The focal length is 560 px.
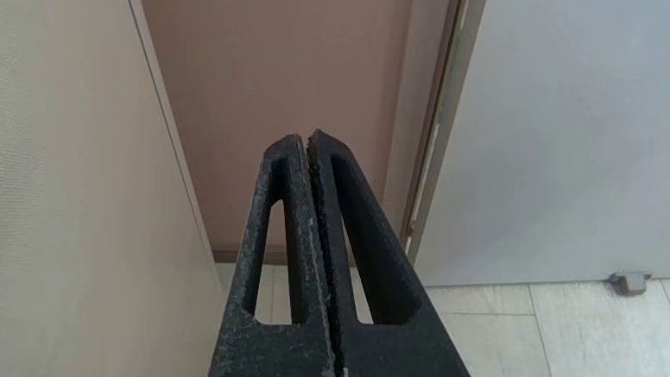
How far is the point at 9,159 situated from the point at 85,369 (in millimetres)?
148

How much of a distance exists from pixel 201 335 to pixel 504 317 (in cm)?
43.0

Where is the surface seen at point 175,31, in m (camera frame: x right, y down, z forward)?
(-0.167, -0.164, 0.564)

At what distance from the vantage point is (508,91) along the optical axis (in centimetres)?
56.7

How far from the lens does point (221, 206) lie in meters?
0.806

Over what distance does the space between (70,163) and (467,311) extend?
2.139ft

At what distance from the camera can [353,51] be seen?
591mm

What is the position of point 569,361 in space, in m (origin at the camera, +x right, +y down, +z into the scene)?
(0.305, 0.230, 0.793)

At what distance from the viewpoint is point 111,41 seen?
1.230ft

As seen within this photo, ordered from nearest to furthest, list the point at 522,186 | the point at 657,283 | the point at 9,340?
the point at 9,340 < the point at 522,186 < the point at 657,283

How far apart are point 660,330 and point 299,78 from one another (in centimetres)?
60.7

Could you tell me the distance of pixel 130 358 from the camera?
1.322 ft

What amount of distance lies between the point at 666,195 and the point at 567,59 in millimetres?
274

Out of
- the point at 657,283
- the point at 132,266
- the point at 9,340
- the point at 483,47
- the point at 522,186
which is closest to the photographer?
the point at 9,340

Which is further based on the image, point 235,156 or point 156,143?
point 235,156

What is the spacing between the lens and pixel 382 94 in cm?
64.0

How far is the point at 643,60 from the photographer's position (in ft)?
1.782

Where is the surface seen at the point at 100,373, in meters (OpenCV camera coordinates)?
(-0.152, 0.121, 0.347)

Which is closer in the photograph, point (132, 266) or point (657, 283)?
point (132, 266)

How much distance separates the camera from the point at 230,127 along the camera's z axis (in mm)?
676

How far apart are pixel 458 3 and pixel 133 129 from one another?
0.997ft

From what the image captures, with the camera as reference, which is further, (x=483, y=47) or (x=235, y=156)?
(x=235, y=156)

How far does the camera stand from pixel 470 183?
67.8 cm
